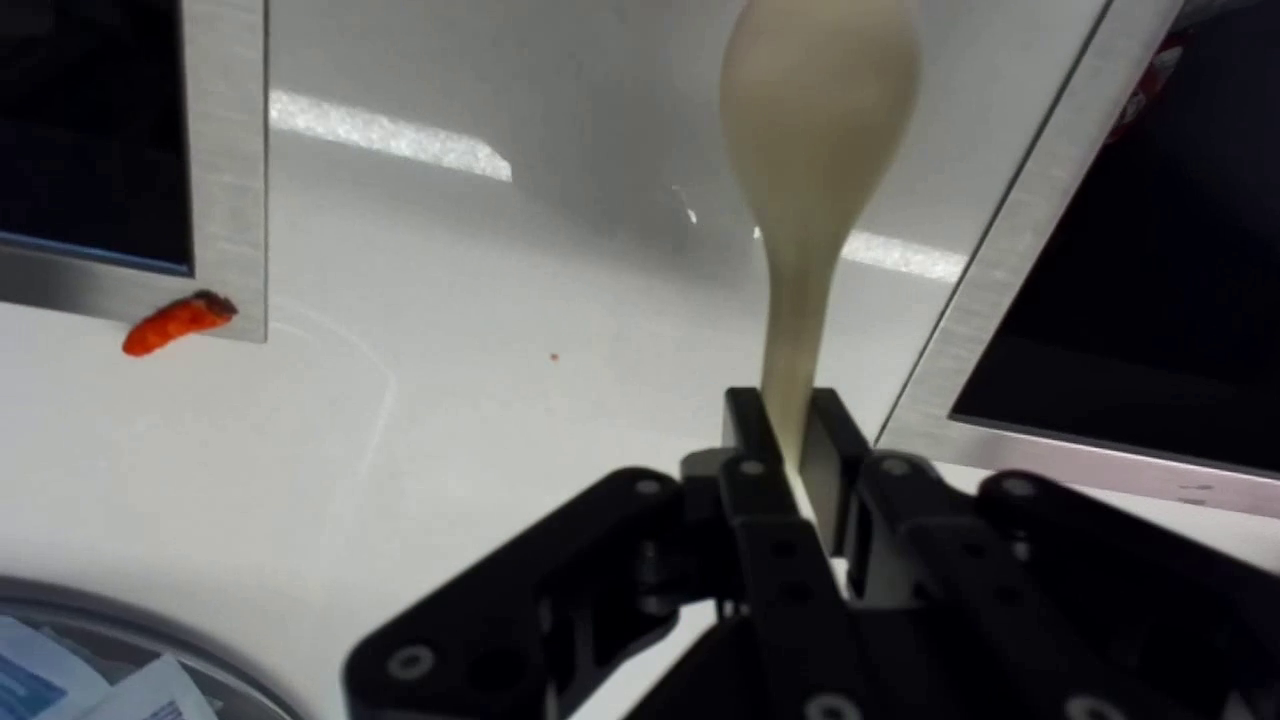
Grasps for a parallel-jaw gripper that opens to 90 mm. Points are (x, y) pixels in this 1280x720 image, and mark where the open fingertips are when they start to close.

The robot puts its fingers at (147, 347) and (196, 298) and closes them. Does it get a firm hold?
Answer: No

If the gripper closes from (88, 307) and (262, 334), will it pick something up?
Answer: No

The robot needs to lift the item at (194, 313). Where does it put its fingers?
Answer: [[152, 274], [197, 367]]

